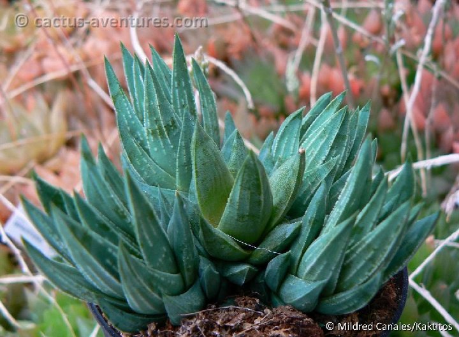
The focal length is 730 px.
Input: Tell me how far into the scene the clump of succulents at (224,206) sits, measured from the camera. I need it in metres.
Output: 0.216 metres, roughly.
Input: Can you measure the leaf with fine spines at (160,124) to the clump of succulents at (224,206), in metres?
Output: Approximately 0.032 metres.
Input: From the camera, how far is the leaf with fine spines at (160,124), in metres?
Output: 0.223 metres from the camera.
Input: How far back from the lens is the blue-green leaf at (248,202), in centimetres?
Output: I'd estimate 20.2 centimetres.
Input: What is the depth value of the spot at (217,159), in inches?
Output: Close to 8.1 inches.
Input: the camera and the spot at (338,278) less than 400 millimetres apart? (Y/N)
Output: Y
